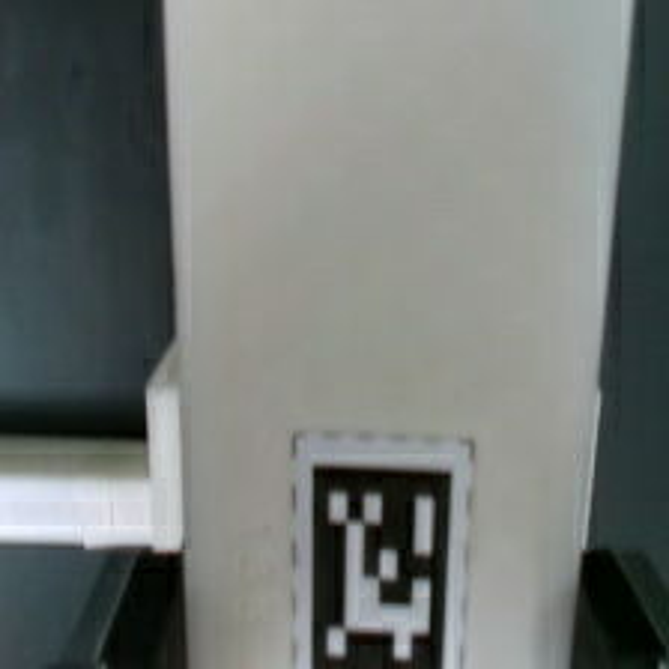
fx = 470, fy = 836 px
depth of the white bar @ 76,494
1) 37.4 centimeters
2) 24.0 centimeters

2

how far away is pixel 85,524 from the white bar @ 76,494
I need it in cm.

1.0 centimeters

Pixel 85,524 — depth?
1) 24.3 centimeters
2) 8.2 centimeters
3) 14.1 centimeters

1

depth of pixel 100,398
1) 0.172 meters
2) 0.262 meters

2

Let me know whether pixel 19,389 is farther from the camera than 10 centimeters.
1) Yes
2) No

1

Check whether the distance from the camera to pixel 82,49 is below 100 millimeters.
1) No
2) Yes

1

